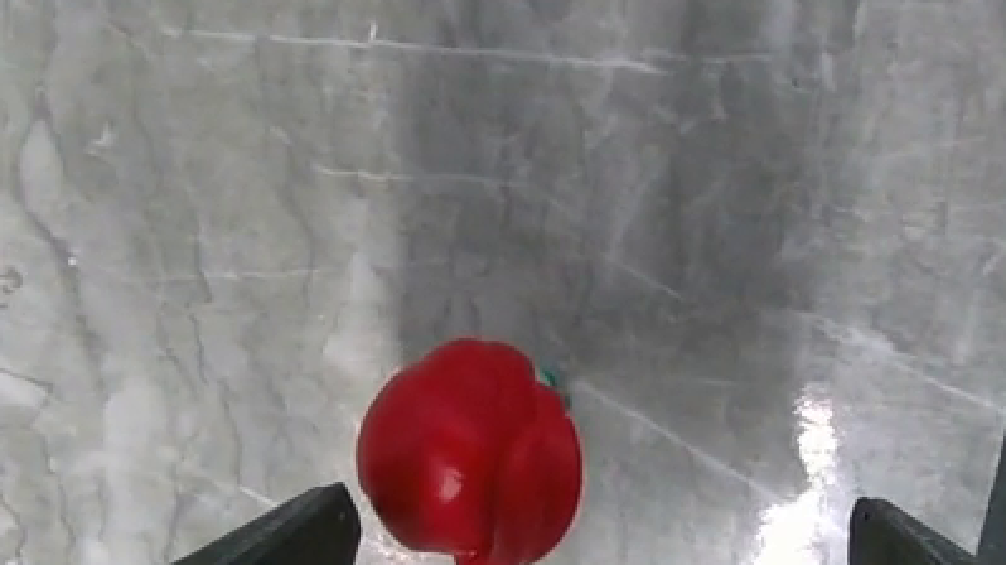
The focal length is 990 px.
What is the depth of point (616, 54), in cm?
17.8
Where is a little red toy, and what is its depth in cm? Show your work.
Pixel: (470, 460)
Edges: (374, 510), (566, 414)
Size in the image = √((566 - 374)² + (510 - 414)²) = 215 px
True size ≈ 3.2 cm
Distance = focal length · true size / size in the image = 990 · 3.2 / 215 = 14.7 cm
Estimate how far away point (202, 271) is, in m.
0.185
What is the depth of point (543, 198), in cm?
18.4
